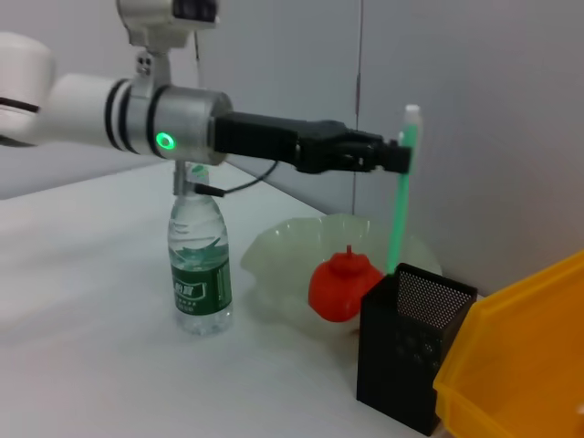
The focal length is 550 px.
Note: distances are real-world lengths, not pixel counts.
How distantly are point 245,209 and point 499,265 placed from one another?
0.392 metres

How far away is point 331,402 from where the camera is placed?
49.4 cm

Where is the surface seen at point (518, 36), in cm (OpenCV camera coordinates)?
(21.0, -17.5, 53.1)

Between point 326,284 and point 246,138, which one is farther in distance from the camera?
point 326,284

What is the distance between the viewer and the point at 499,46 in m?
0.549

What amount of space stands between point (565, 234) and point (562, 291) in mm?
91

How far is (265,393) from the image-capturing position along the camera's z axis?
0.504 meters

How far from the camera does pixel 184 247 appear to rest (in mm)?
532

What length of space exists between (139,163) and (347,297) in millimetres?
593

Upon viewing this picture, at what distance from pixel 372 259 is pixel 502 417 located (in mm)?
248

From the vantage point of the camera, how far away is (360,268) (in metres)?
0.575

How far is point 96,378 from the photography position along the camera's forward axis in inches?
20.62

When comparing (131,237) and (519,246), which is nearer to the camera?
(519,246)

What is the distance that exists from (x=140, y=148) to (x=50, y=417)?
9.64 inches

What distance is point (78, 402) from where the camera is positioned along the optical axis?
49.6cm

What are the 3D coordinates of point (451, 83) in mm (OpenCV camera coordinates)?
(166, -149, 604)

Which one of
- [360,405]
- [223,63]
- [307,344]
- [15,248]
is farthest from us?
[223,63]

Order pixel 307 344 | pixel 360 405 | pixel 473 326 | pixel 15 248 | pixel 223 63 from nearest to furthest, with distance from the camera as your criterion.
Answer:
pixel 473 326
pixel 360 405
pixel 307 344
pixel 15 248
pixel 223 63

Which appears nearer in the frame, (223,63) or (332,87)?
(332,87)

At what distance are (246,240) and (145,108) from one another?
1.116ft

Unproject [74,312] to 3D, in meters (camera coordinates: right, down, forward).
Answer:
(-0.248, 0.102, 0.617)

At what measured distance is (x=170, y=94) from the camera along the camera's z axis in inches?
17.85

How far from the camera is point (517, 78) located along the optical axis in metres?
0.544
